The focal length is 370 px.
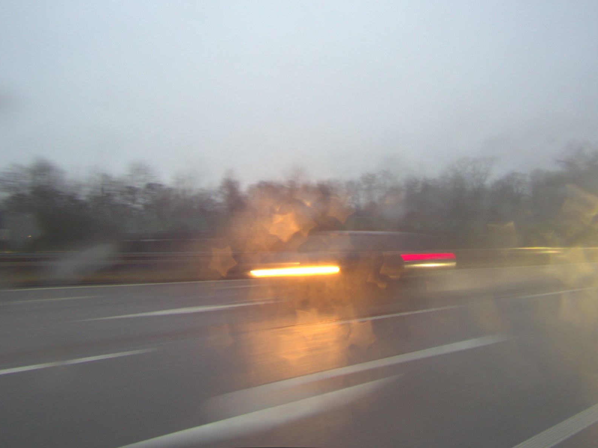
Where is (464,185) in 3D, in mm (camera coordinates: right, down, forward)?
(16521, -3685, 38016)

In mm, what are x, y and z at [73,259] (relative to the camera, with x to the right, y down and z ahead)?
(-5848, 885, 9229)

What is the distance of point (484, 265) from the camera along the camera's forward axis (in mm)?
15076

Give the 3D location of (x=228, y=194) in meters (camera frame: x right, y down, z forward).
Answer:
(-8.32, -3.31, 42.51)

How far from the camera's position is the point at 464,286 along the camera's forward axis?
949cm

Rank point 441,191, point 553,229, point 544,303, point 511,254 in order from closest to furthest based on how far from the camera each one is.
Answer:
point 544,303, point 511,254, point 553,229, point 441,191

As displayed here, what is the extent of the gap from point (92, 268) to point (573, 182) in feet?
125

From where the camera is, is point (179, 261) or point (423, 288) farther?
point (179, 261)

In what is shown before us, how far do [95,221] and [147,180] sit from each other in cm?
1380

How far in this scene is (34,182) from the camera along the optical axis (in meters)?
36.6

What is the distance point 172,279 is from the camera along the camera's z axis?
9.55 meters

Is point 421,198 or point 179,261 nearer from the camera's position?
point 179,261

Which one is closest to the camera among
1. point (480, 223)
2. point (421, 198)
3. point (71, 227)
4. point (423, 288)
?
point (423, 288)

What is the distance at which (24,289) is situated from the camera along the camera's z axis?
27.1 feet

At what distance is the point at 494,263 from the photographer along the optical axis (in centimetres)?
1554

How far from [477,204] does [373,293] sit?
3177 centimetres

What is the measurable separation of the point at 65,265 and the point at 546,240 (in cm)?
2167

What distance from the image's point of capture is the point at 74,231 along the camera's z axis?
83.3 feet

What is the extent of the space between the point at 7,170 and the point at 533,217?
42653 mm

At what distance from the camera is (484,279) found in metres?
10.5

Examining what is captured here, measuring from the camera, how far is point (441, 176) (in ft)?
131

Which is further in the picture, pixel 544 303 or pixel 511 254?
pixel 511 254

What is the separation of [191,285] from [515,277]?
9.66 m
